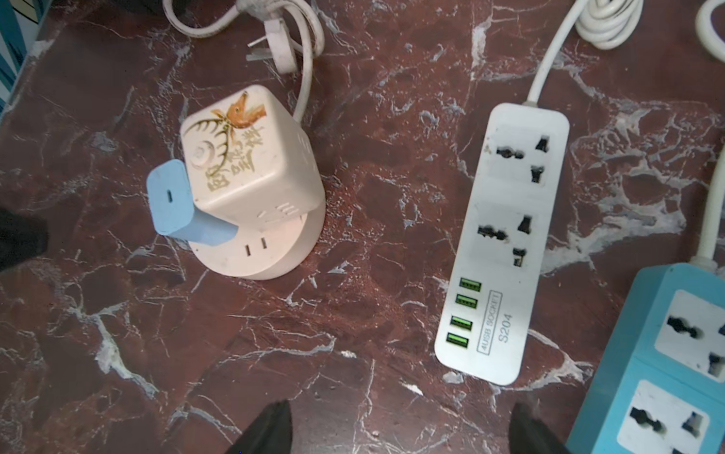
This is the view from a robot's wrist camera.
Can you tell how far the spot at column 585, row 209 is from the camera?
=> 0.208 meters.
i need the depth for the spot at column 333, row 154
=> 0.268 meters.
What's the depth of the spot at column 297, row 339 in this frame?
=> 0.245 meters.
